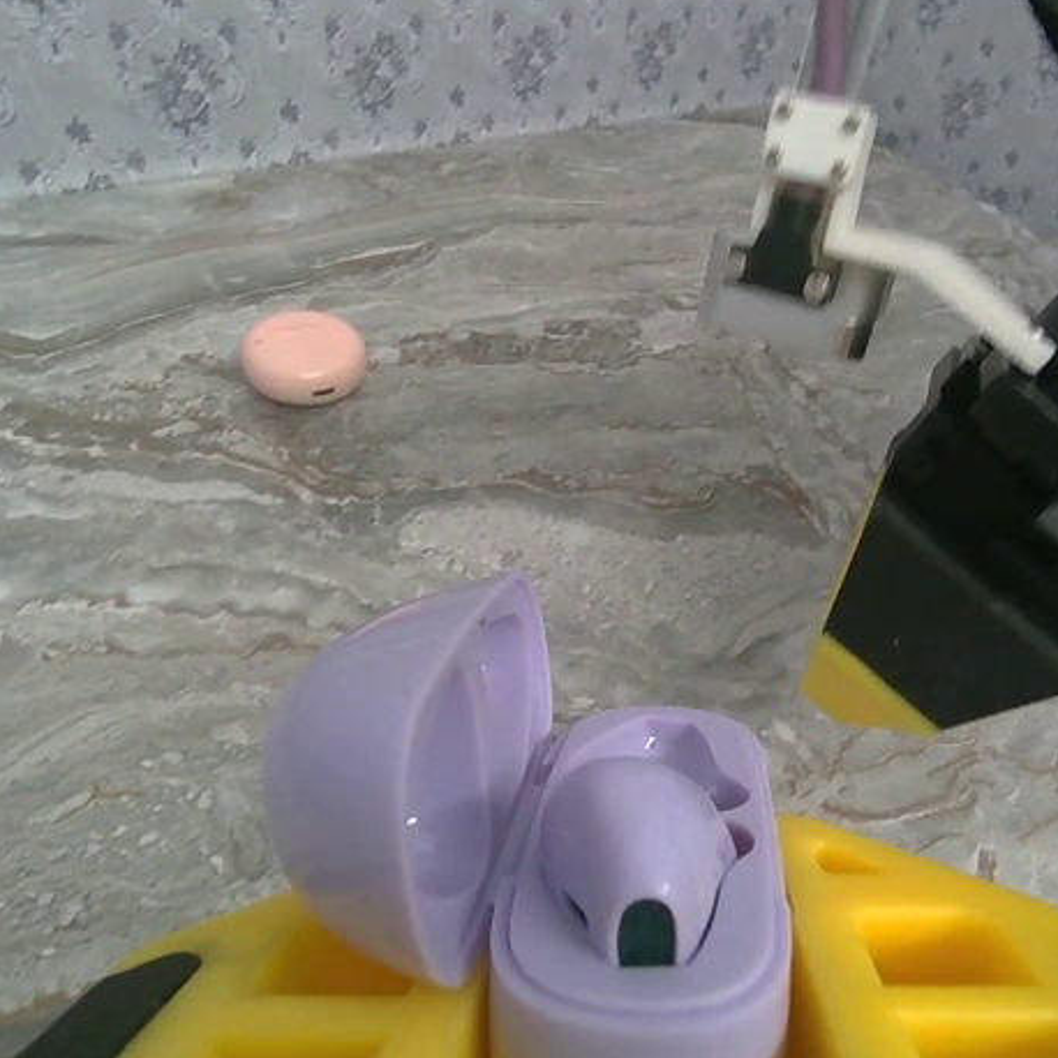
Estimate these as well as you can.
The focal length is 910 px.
In photo terms, if a rope tied to the salmon-pink round disc is pulled leftwards, does the salmon-pink round disc move toward the centre or away from the centre? -> away from the centre
Which vertical edge of the frame is not the closest one to the salmon-pink round disc, left or right? -> right
